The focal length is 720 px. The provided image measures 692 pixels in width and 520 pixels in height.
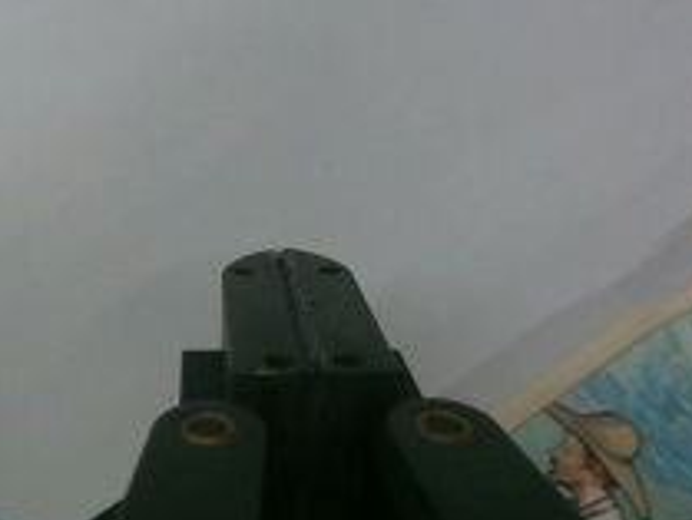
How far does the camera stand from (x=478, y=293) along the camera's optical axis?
0.435 ft

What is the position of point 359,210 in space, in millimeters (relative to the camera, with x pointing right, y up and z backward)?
(2, 9, -139)

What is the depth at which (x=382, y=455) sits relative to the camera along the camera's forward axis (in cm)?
7.3

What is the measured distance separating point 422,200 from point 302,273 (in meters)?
0.05

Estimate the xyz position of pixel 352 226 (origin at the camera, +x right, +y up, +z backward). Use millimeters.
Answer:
(1, 6, -138)

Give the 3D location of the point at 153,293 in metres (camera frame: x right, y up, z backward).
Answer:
(-0.037, -0.006, -0.134)

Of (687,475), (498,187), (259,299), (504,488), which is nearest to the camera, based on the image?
(504,488)

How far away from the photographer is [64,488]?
0.12 metres

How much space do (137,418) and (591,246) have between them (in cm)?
8.6

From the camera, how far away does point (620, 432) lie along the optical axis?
4.76 inches

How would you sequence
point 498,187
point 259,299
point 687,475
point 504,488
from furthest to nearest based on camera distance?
point 498,187 > point 687,475 > point 259,299 > point 504,488

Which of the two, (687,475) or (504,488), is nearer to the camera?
(504,488)

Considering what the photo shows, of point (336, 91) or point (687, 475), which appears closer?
point (687, 475)

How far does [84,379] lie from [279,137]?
6.1 cm

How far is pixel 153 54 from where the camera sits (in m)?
0.15

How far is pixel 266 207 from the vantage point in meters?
0.14

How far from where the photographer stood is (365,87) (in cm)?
14.8

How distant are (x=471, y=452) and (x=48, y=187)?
4.27 inches

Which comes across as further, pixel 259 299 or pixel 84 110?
pixel 84 110

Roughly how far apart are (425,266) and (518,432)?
0.106 ft

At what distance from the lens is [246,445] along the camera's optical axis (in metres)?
0.07

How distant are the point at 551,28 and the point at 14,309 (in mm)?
120

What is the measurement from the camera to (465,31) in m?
0.15
